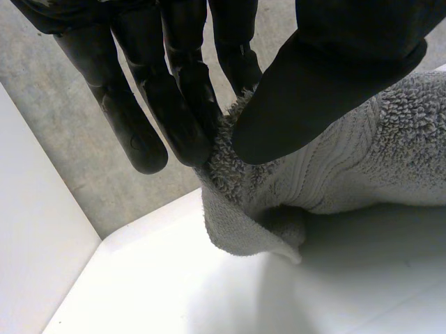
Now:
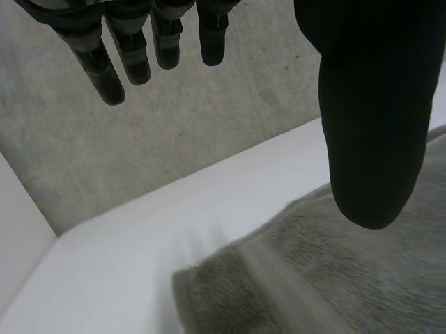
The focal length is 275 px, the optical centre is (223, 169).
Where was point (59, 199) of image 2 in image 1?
[102, 205]
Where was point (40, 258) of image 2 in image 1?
[88, 258]
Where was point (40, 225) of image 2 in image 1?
[86, 228]
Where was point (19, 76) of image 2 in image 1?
[66, 94]
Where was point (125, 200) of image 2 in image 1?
[161, 203]
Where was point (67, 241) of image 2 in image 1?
[111, 242]
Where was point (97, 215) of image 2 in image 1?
[136, 219]
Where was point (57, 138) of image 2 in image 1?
[99, 148]
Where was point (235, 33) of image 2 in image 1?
[258, 38]
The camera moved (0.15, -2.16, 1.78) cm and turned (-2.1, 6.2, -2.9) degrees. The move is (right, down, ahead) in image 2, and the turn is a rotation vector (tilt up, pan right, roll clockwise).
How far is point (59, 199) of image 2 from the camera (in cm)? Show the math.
In image 1: (102, 205)
Lens distortion: small
Corrected for the turn = (102, 205) rotated by (2.1, -6.2, 2.9) degrees = (64, 189)
Parallax in y = 189 - 199 = -10 px
Pixels from centre = 189 - 169 = 20 px
Depth = (focal length × move down - pixels from centre × move ahead) / parallax = (275 × (-2.16) - 20 × 1.78) / (-10) = (-594 - 35.6) / (-10) = -629.6 / (-10) = 63.0 cm
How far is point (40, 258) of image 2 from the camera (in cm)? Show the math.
In image 1: (88, 258)
Lens distortion: small
Corrected for the turn = (88, 258) rotated by (2.1, -6.2, 2.9) degrees = (46, 244)
Parallax in y = 244 - 258 = -14 px
Pixels from centre = 244 - 169 = 75 px
Depth = (focal length × move down - pixels from centre × move ahead) / parallax = (275 × (-2.16) - 75 × 1.78) / (-14) = (-594 - 133.5) / (-14) = -727.5 / (-14) = 52.0 cm
